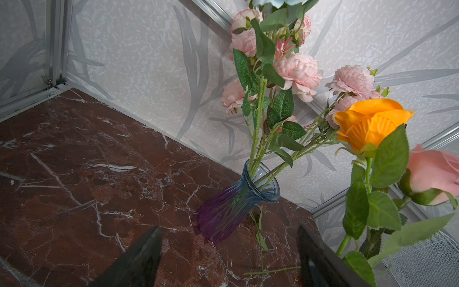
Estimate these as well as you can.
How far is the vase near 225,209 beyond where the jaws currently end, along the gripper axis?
8.2 inches
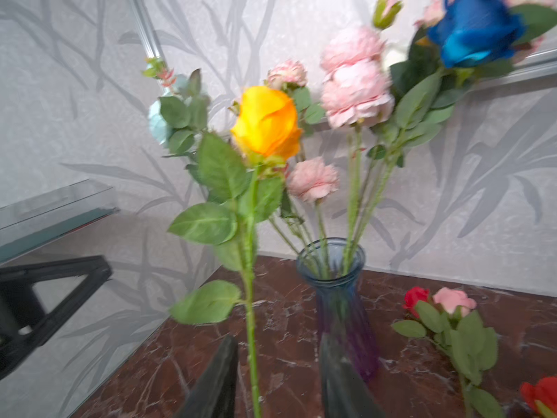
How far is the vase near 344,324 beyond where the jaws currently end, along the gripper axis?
7.2 inches
